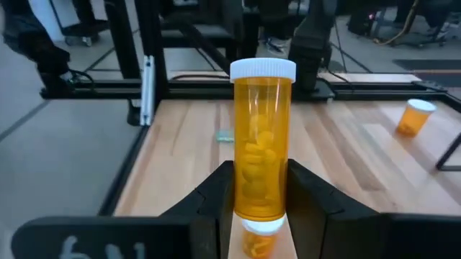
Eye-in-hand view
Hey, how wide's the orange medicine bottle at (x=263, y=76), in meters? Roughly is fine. That'd be about 0.02 m.
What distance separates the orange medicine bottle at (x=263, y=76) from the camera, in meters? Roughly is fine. I'd estimate 0.09 m.
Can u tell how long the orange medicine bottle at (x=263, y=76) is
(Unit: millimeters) About 61 mm, I think.
